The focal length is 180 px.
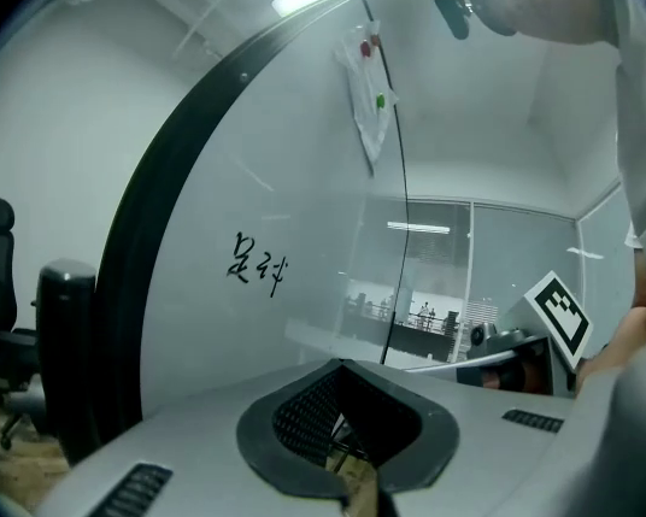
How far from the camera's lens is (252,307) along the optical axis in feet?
0.355

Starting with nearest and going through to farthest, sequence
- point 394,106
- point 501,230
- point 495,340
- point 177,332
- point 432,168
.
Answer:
1. point 177,332
2. point 495,340
3. point 394,106
4. point 501,230
5. point 432,168

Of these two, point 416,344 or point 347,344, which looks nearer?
point 347,344

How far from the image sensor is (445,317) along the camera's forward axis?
4.659 ft

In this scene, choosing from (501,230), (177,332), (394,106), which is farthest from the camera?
(501,230)

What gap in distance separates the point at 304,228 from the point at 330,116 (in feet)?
0.386

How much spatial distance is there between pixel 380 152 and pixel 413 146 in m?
2.343

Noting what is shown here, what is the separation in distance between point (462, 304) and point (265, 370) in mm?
1844

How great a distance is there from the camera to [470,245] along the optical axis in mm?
1443

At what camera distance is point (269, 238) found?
11.5 cm

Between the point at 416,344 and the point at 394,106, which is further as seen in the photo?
the point at 416,344

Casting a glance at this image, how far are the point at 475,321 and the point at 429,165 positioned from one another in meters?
1.777

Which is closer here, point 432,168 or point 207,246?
point 207,246

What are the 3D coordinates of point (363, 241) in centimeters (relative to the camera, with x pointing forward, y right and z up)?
(28.7, 6.5, 2.8)

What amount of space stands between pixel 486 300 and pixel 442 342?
56.5 centimetres

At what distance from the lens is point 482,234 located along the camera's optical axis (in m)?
1.400

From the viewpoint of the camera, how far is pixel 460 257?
57.85 inches

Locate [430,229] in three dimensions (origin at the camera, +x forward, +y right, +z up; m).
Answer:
(1.685, 1.105, 0.312)

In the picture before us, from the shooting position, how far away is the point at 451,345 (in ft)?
4.301

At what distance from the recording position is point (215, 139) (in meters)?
0.073

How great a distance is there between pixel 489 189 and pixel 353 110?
218.5 centimetres

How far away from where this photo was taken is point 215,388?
0.083m

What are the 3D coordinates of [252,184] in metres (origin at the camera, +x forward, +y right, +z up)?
(0.098, -0.040, 0.042)
